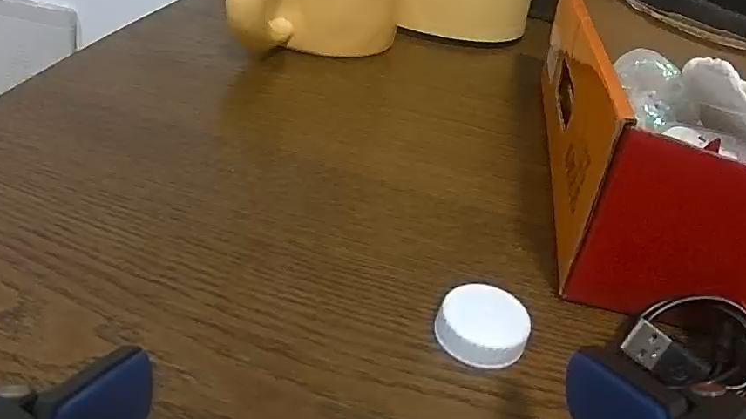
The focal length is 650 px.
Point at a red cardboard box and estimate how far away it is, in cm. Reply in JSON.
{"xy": [654, 218], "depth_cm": 19.8}
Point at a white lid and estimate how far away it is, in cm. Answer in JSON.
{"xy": [480, 324], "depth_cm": 19.6}
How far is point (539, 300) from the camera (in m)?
0.225
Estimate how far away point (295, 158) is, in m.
0.283
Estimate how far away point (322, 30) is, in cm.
37.9
